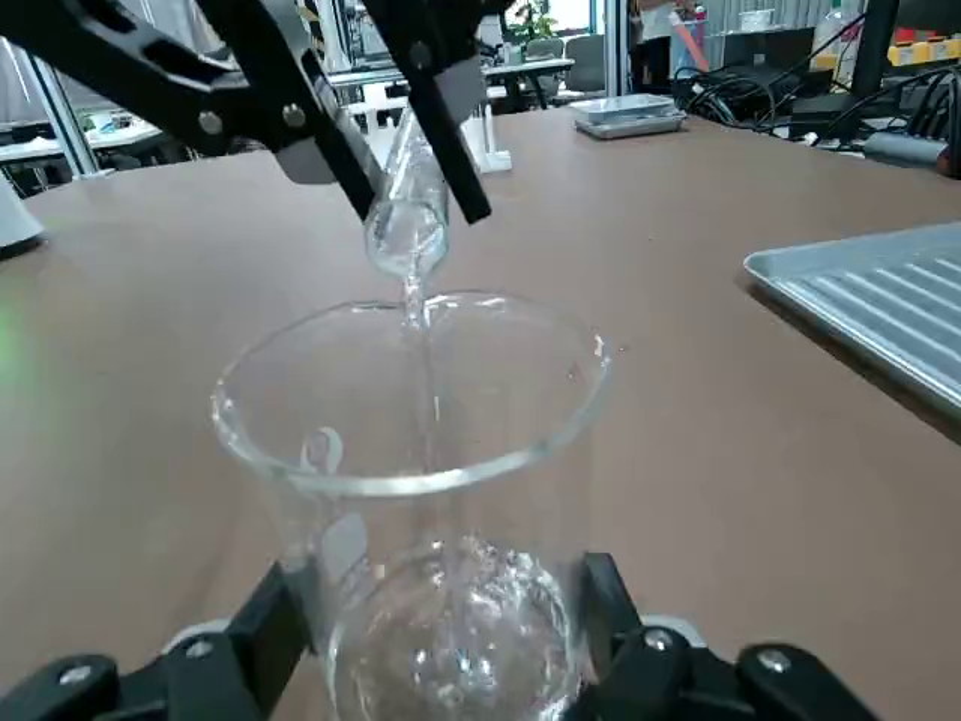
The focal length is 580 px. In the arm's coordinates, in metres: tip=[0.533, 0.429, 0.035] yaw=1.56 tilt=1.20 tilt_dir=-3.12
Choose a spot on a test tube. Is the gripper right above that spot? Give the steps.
Test tube: at (407, 226)
Spot straight below the gripper: (465, 644)
Gap right in the picture ≈ -0.006 m
Gap up in the picture ≈ 0.062 m
Picture right, in the arm's axes = (cos(yaw), sin(yaw)) = (cos(1.56), sin(1.56)) = (0.011, 1.000)
Picture up, in the arm's axes = (-sin(yaw), cos(yaw)) = (-1.000, 0.011)
Move = gap right × picture right + gap up × picture up = -0.006 × (0.011, 1.000) + 0.062 × (-1.000, 0.011) = (-0.062, -0.005) m
Goal = tip + move = (0.533, 0.429) + (-0.062, -0.005) = (0.471, 0.424) m
Length of the move = √((-0.062)² + (-0.005)²) = 0.062 m
Lined up (within 0.02 m)? 0.062 ≥ 0.02, so no
